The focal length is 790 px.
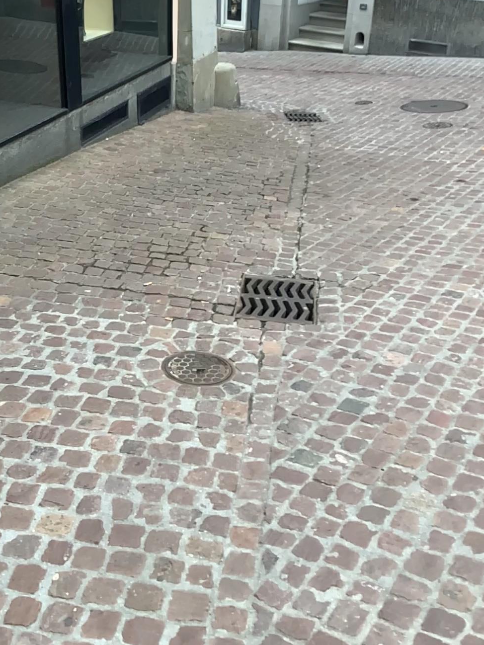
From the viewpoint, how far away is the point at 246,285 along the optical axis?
3889mm

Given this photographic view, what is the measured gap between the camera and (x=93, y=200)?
15.7ft

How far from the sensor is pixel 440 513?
2.38 metres

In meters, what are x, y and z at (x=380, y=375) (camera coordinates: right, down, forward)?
(0.54, 0.20, 3.12)

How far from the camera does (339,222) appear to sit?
476cm

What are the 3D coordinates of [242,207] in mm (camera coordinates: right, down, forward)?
(5, -713, 4868)

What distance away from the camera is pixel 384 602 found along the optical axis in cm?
208

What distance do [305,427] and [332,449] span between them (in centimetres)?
15

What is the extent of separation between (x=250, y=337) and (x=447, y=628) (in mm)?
1635

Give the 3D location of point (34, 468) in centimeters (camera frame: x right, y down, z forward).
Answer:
(-66, 46, 250)

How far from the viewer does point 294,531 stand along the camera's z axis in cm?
231

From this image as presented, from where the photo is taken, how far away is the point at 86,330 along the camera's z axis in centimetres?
336

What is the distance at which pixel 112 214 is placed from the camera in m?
4.59

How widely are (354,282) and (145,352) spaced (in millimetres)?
1252

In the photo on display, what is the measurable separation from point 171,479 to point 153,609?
0.53 m

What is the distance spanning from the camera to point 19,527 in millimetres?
2256

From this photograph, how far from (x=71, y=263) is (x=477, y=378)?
2.05 m
